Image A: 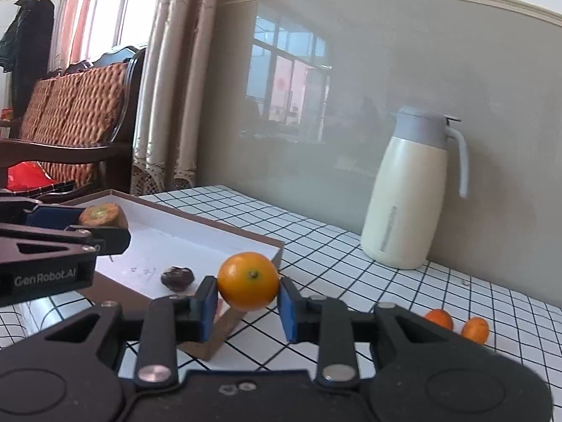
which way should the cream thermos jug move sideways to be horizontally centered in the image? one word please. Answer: left
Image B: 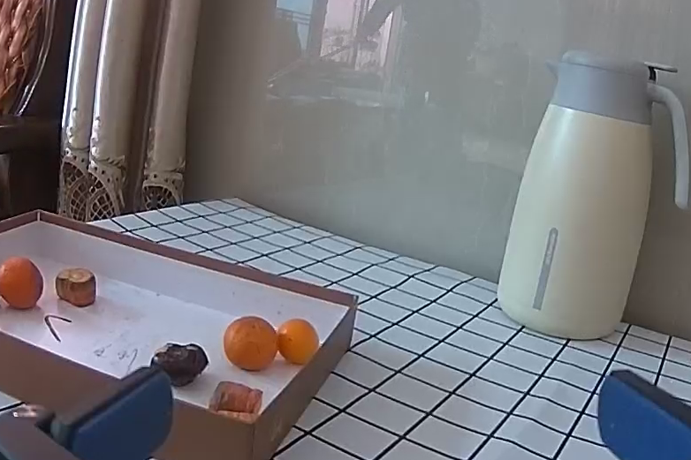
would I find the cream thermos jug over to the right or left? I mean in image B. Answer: right
